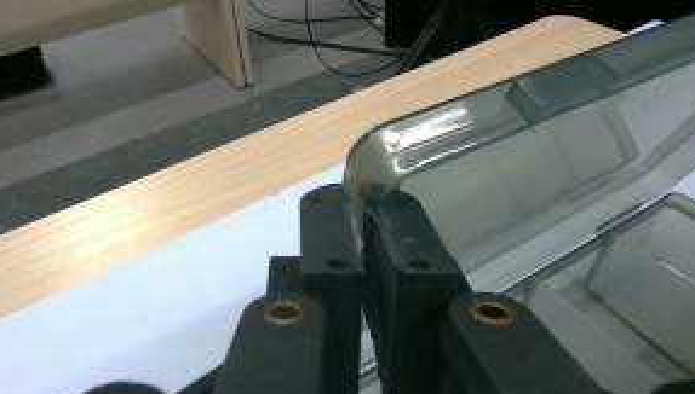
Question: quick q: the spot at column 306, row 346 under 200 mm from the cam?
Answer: yes

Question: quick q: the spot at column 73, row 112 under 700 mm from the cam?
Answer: no

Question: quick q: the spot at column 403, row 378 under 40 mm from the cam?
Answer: no

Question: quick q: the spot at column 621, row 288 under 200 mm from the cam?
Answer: no

